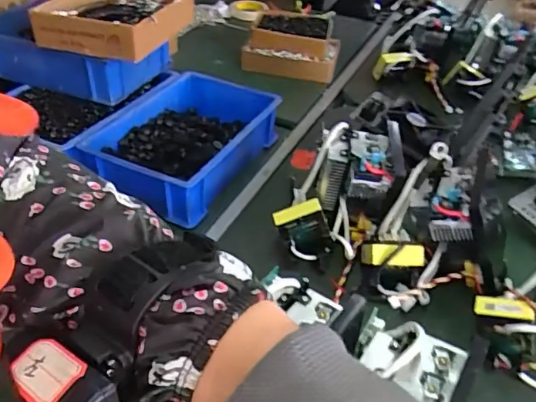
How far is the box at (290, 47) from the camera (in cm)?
118.8
